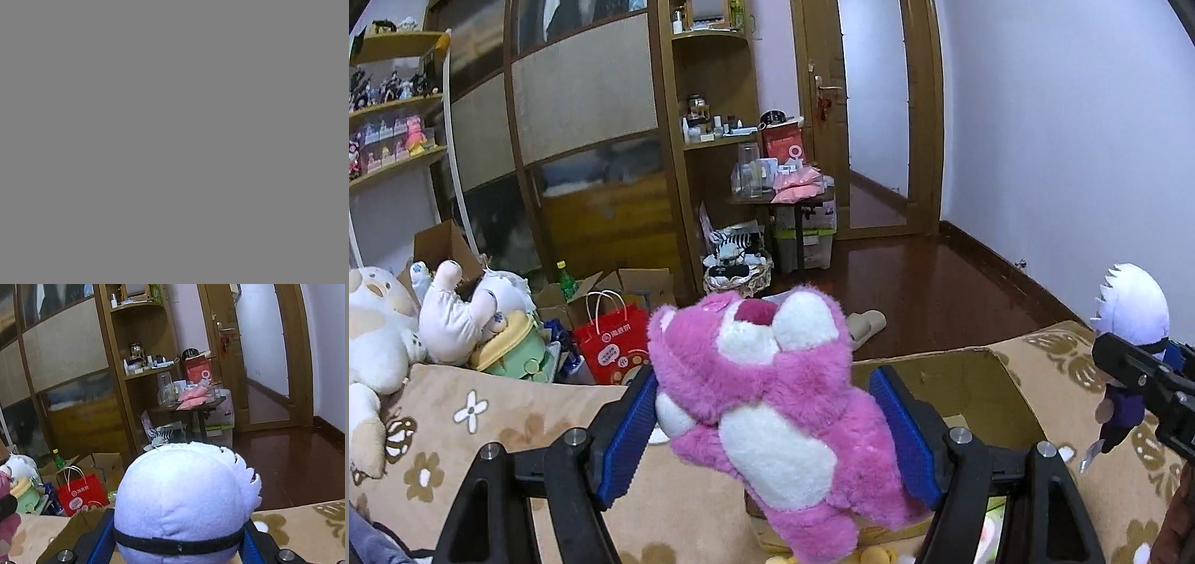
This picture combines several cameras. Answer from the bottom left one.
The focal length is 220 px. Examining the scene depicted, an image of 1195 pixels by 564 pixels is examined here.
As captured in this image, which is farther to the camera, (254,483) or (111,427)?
(111,427)

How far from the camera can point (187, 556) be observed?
71 mm

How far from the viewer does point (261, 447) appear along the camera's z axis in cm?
161.4

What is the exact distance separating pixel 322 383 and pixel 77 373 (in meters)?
1.949

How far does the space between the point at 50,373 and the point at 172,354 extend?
847 millimetres

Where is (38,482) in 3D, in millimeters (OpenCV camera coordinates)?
(-746, 297, 1005)

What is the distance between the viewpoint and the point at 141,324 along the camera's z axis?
138.3cm

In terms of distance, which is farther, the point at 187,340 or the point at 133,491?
the point at 187,340

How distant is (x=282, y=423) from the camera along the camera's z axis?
6.038ft

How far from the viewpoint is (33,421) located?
1.541 meters

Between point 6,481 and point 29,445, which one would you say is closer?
point 6,481

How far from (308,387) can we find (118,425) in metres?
1.650

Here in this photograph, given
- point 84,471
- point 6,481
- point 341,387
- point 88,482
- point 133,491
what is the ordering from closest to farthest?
point 133,491
point 6,481
point 88,482
point 84,471
point 341,387

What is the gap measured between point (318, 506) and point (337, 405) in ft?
4.937

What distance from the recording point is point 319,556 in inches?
9.28

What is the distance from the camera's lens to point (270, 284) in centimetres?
147.6

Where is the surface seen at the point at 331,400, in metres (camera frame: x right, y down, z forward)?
(1.327, -0.254, 1.471)

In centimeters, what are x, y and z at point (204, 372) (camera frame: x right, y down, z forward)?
(24.2, -40.0, 161.5)

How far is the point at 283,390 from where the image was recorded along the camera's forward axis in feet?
5.821

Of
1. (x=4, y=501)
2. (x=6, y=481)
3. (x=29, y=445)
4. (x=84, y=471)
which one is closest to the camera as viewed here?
(x=4, y=501)

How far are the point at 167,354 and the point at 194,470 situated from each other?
4.715 ft

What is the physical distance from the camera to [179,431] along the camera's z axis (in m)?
1.478

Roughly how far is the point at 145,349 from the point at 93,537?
1.477 m
